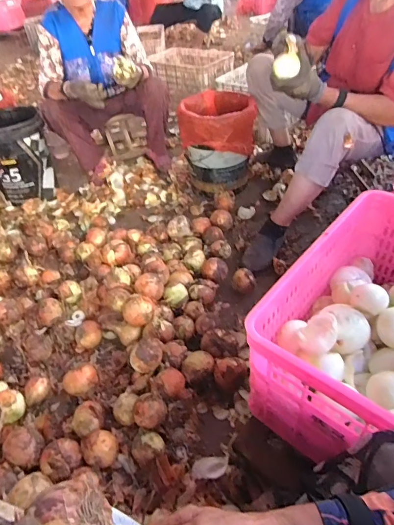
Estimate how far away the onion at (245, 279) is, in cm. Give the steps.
Edge pixels: (244, 268), (244, 294)
Actual size ≈ 8.5 cm
Size in the image = 294 − 268 = 26 px
Focal length ≈ 360 px
Distance from the camera = focal length × actual size ÷ size in the image = 360 × 8.5 ÷ 26 = 117.7 cm
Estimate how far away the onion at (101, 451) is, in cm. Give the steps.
Edge pixels: (101, 429), (101, 468)
Actual size ≈ 8.9 cm
Size in the image = 468 − 429 = 39 px
Distance from the camera = focal length × actual size ÷ size in the image = 360 × 8.9 ÷ 39 = 82.2 cm
